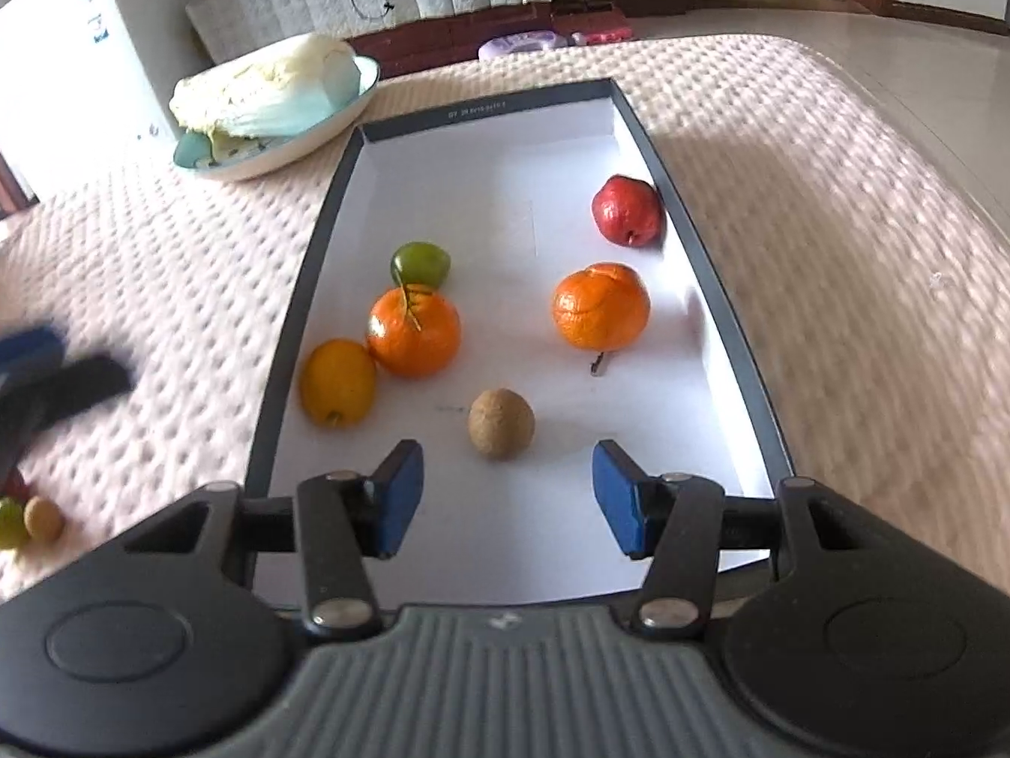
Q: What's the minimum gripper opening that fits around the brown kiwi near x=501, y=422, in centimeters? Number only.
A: 2.4
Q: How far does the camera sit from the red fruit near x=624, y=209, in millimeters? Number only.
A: 255
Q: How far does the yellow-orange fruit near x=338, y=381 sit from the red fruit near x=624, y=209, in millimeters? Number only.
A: 150
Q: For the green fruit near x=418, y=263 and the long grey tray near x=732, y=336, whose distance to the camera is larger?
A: green fruit
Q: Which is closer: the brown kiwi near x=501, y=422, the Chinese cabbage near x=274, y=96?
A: brown kiwi
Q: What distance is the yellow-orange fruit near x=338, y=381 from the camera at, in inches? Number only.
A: 8.4
